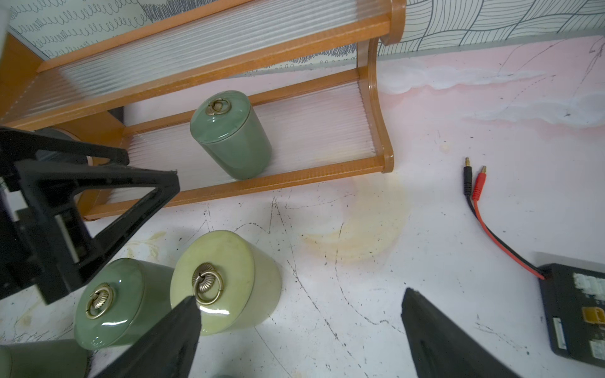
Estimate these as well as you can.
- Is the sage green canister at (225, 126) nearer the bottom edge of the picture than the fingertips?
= no
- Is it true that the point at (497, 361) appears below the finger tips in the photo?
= yes
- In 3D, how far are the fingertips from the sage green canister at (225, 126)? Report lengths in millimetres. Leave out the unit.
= 199
